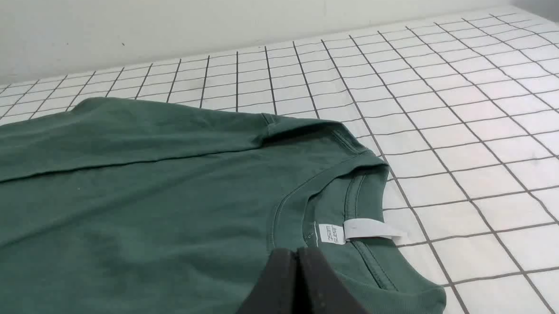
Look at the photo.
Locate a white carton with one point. I don't see a white carton.
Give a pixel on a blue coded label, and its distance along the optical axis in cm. This image doesn't seem to have a blue coded label in it.
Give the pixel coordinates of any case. No case in view, so I can't say.
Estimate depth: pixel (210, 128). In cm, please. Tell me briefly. Close to 47.3 cm.
